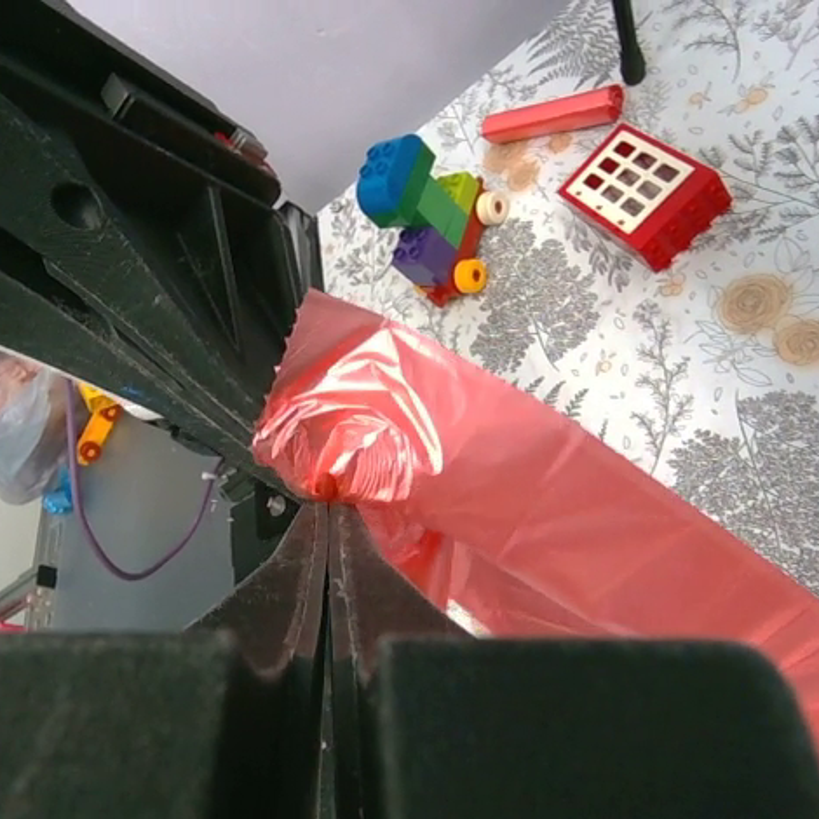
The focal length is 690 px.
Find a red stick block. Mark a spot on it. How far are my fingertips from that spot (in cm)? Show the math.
Where the fingertips would meet: pixel (330, 514), depth: about 14.9 cm
Red stick block: pixel (593, 108), depth: about 52.8 cm
Ahead = object depth - fingertip depth = 52.8 - 14.9 = 37.9 cm
Right of the fingertips: about 20.1 cm
Down from the fingertips: about -26.6 cm
Straight-line distance = sqrt(ahead^2 + right^2 + down^2) = sqrt(37.9^2 + 20.1^2 + (-26.6)^2) = 50.5 cm
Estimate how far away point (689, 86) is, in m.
0.496
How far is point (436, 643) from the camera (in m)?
0.034
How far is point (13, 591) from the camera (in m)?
0.957
